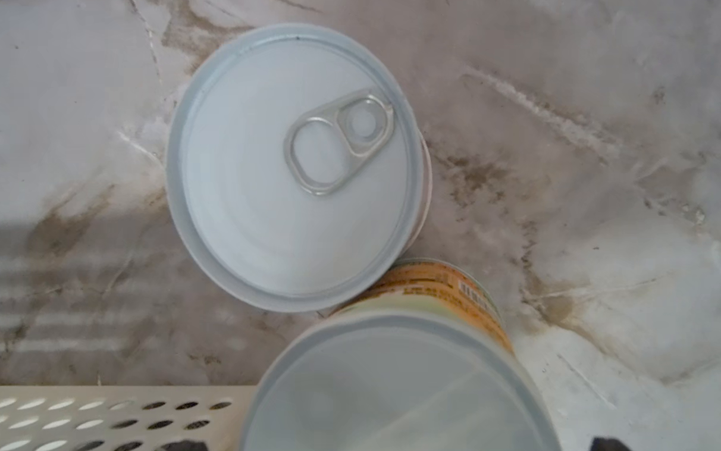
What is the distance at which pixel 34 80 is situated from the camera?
0.673 feet

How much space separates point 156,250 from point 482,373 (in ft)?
0.55

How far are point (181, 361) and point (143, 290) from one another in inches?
1.41

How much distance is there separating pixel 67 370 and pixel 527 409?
0.22m

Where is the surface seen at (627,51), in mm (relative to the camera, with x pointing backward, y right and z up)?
(-147, 104, 63)

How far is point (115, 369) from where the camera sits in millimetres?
205

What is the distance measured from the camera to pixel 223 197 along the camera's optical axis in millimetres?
121

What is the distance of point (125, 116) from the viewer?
0.20 m

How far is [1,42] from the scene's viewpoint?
0.21 m

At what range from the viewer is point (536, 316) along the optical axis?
0.523 feet

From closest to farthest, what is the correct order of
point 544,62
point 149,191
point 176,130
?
point 176,130
point 544,62
point 149,191

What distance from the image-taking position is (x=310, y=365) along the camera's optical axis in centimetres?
9.2

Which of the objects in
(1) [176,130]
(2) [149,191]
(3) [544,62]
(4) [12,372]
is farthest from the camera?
(4) [12,372]

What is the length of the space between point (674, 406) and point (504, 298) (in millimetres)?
79

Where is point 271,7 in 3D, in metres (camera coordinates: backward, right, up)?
(-0.177, -0.037, 0.086)

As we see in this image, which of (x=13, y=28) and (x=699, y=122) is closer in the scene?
(x=699, y=122)

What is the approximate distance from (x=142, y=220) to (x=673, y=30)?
0.774 ft

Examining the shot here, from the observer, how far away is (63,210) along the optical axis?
206 millimetres

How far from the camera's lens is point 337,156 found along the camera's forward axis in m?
0.11

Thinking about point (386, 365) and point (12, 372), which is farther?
point (12, 372)

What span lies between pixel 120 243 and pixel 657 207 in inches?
9.24

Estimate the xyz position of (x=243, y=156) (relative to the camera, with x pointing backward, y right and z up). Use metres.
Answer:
(-0.119, -0.033, 0.018)

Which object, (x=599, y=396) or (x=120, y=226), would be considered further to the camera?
(x=120, y=226)
